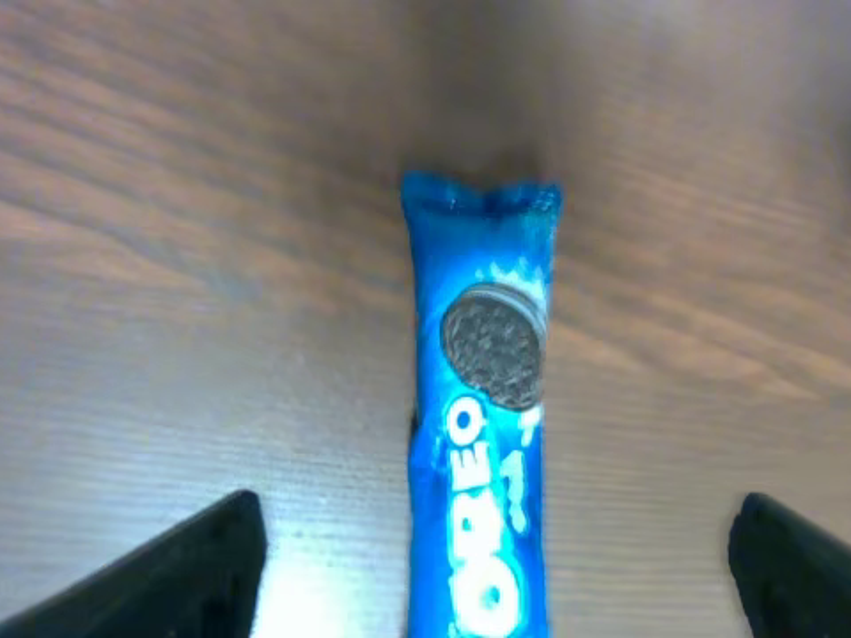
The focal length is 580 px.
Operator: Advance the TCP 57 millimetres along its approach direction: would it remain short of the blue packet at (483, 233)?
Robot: Yes.
